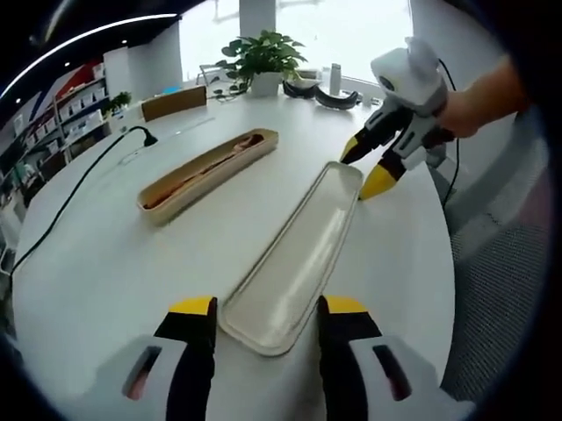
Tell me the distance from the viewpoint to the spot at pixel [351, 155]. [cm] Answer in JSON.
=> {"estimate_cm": 24.2}
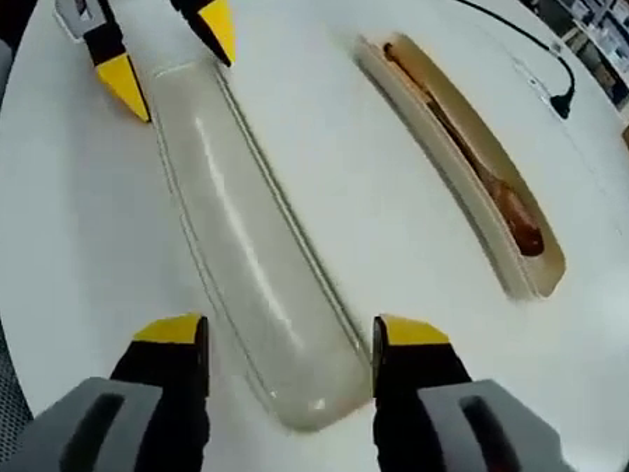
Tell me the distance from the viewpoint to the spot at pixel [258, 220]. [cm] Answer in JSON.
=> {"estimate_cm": 15.2}
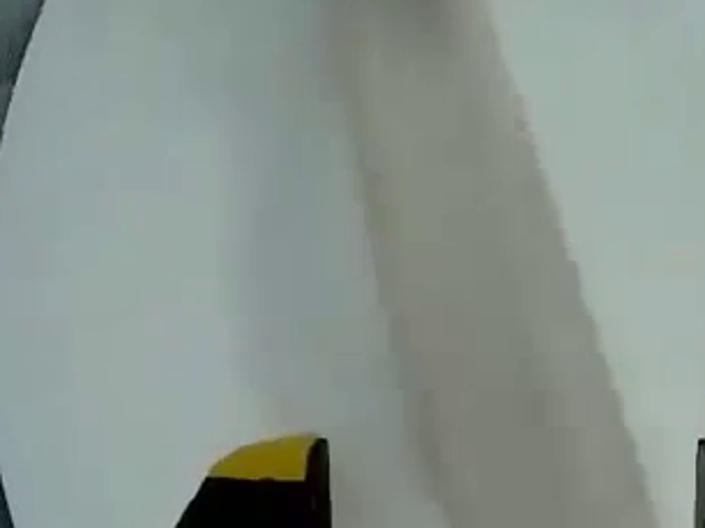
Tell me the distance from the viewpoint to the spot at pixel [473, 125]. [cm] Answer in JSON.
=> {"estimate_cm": 17.5}
